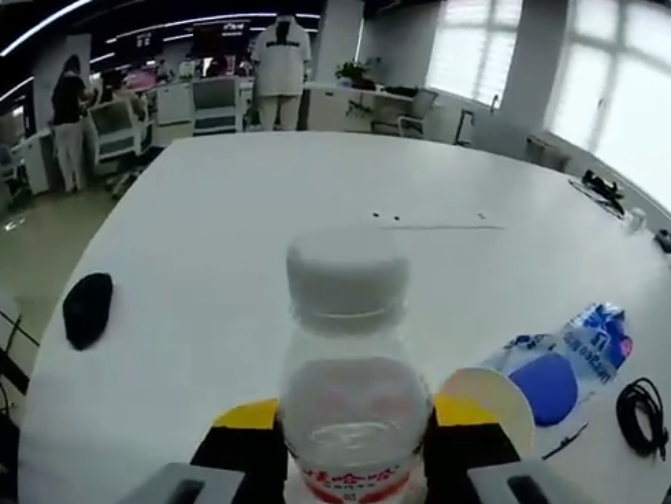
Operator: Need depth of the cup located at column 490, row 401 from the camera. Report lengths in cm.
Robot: 14.4 cm
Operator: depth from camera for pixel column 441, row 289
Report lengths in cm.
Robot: 33.4 cm
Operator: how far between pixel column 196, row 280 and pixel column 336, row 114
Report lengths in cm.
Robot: 305.8 cm
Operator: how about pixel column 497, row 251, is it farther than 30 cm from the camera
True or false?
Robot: true
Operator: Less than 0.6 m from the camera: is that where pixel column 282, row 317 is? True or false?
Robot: true
